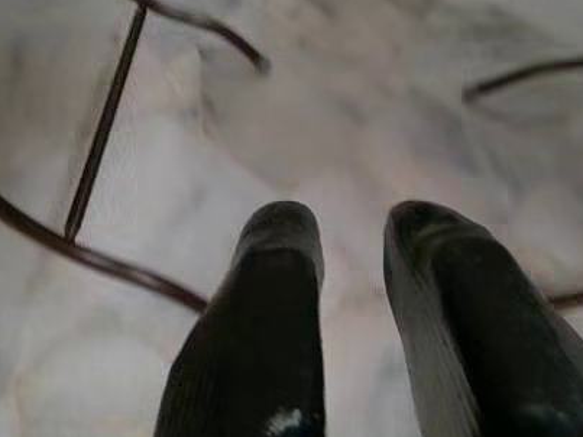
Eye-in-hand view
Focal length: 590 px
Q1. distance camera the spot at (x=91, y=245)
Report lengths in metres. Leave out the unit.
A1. 0.802

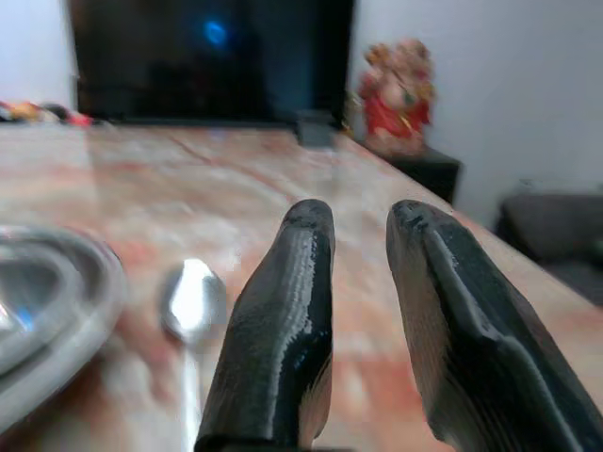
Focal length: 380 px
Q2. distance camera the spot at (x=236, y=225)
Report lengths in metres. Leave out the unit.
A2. 0.396

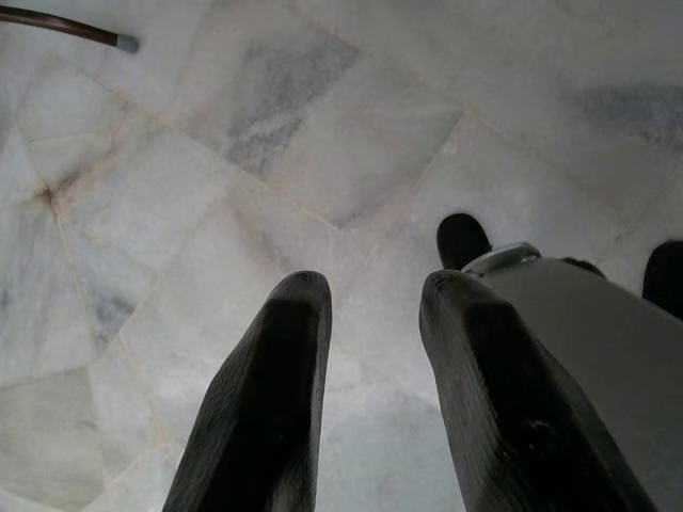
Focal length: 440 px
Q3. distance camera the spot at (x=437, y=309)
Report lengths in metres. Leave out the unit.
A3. 0.087

